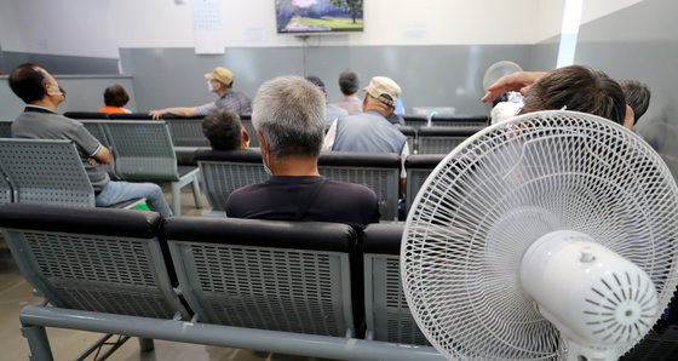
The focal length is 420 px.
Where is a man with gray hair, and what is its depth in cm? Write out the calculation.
Location: (297, 162)
Opposite edges: (268, 81), (319, 221)
Apparent size = √((319 − 268)² + (221 − 81)²) = 149 px
Actual size ≈ 45.3 cm
Depth = focal length × actual size ÷ apparent size = 420 × 45.3 ÷ 149 = 127.7 cm
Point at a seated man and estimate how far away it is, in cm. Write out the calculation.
Location: (73, 131)
Opposite edges: (10, 75), (168, 216)
Apparent size = √((168 − 10)² + (216 − 75)²) = 212 px
Actual size ≈ 108.4 cm
Depth = focal length × actual size ÷ apparent size = 420 × 108.4 ÷ 212 = 214.8 cm
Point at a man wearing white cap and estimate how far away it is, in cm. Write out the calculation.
Location: (371, 125)
Opposite edges: (356, 150), (395, 82)
Apparent size = √((395 − 356)² + (150 − 82)²) = 78 px
Actual size ≈ 40.6 cm
Depth = focal length × actual size ÷ apparent size = 420 × 40.6 ÷ 78 = 218.6 cm
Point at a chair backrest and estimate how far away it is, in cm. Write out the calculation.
Location: (264, 273)
Opposite edges: (172, 253), (349, 290)
Apparent size = √((349 − 172)² + (290 − 253)²) = 181 px
Actual size ≈ 48.8 cm
Depth = focal length × actual size ÷ apparent size = 420 × 48.8 ÷ 181 = 113.2 cm
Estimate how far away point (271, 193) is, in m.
1.254
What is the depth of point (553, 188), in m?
0.759
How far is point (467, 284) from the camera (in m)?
0.778
